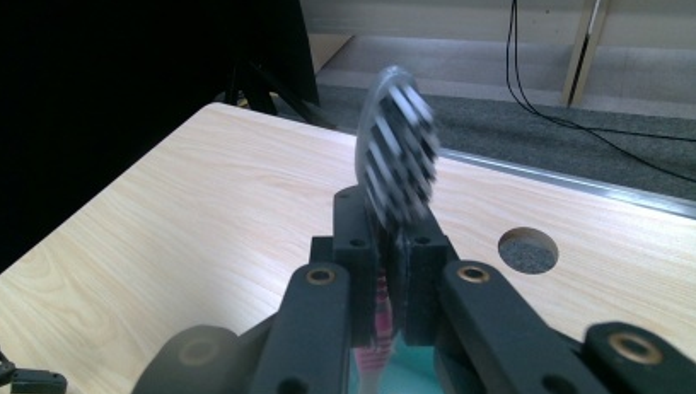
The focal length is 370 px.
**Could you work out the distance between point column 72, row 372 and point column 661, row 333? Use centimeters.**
Approximately 50.9 centimeters.

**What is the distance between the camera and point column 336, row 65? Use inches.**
Close to 79.6 inches.

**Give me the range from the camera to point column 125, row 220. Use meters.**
Roughly 0.488 meters from the viewpoint.

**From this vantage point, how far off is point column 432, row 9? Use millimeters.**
Looks like 1472 millimeters.

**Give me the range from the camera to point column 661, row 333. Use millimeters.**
Around 274 millimeters.

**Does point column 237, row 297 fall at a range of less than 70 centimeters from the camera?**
yep

